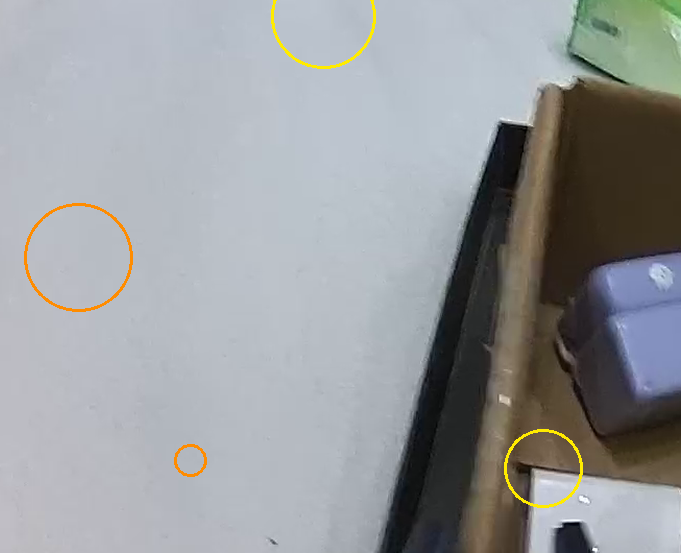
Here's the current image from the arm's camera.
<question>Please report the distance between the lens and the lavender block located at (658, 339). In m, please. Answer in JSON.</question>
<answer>{"result_m": 0.199}</answer>
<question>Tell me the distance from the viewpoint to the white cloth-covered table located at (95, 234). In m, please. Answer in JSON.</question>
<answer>{"result_m": 0.327}</answer>
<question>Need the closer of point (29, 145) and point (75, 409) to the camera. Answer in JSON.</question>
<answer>{"result": "point (75, 409)"}</answer>
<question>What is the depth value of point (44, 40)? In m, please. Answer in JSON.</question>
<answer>{"result_m": 0.454}</answer>
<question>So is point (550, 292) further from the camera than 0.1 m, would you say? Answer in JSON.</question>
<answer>{"result": true}</answer>
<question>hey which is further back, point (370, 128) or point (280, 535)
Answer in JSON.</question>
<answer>{"result": "point (370, 128)"}</answer>
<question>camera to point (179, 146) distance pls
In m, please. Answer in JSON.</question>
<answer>{"result_m": 0.363}</answer>
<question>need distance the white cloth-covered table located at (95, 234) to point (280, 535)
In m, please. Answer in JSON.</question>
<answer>{"result_m": 0.165}</answer>
